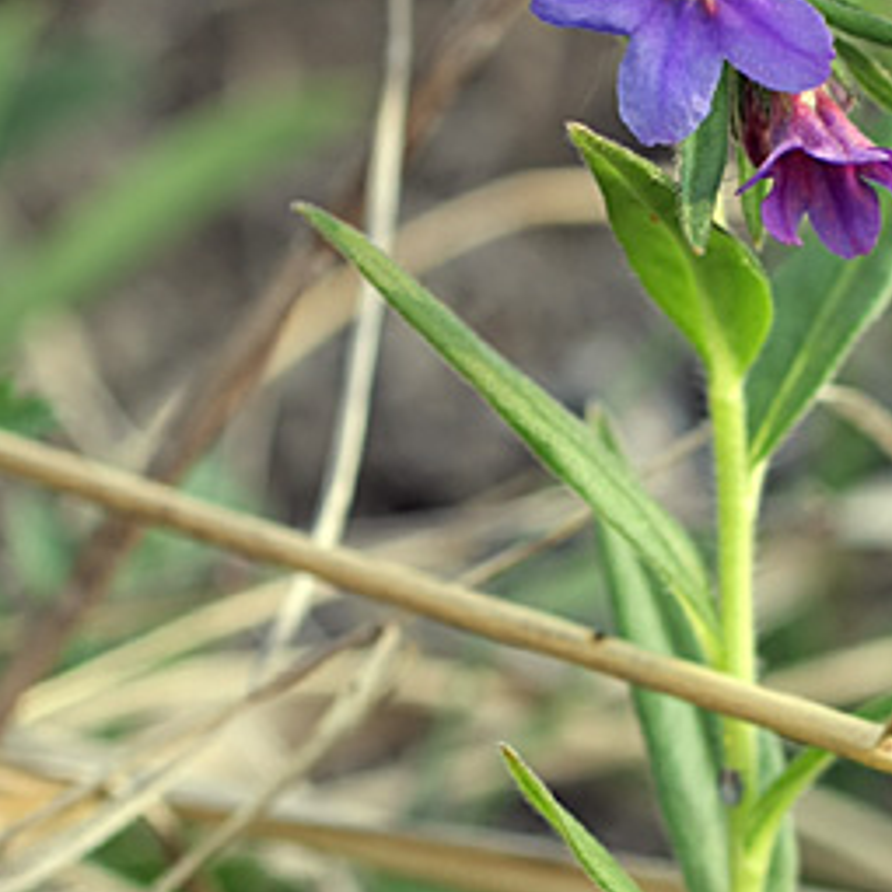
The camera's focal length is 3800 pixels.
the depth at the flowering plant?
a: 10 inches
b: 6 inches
a
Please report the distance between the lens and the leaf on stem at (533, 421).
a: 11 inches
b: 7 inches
a
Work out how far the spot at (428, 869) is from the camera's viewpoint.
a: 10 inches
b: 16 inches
b
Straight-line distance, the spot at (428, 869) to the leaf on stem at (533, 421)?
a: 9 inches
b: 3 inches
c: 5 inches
c
